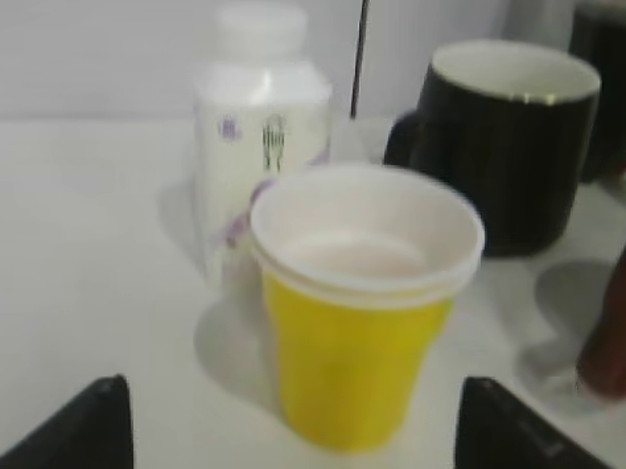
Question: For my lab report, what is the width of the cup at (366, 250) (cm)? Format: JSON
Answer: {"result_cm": 6.4}

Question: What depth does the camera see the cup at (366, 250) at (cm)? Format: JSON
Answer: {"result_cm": 23.2}

